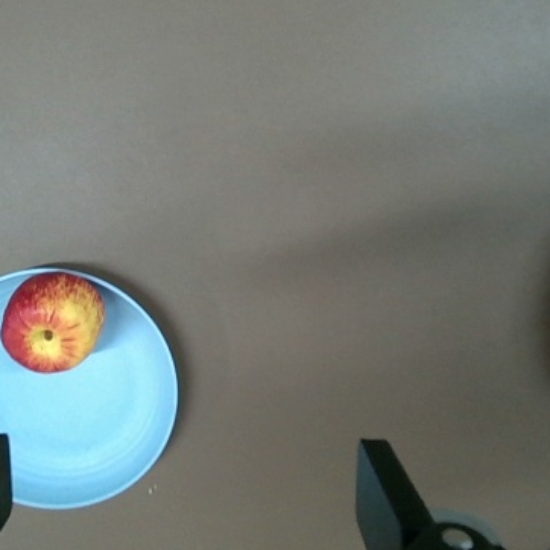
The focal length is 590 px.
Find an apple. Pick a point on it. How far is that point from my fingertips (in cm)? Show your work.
Where the fingertips would meet: pixel (185, 473), depth ≈ 16.4 cm
Apple: pixel (53, 319), depth ≈ 40.4 cm
Forward = object depth - fingertip depth = 40.4 - 16.4 = 24.0 cm
Right of the fingertips ≈ -10.5 cm
Down from the fingertips ≈ -1.5 cm
Distance = √(forward² + right² + down²) = √(24.0² + (-10.5)² + (-1.5)²) = 26.2 cm
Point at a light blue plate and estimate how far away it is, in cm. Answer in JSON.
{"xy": [87, 427], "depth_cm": 48.7}
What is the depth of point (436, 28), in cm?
44.9
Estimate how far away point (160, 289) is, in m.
0.477
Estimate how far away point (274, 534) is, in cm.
51.0
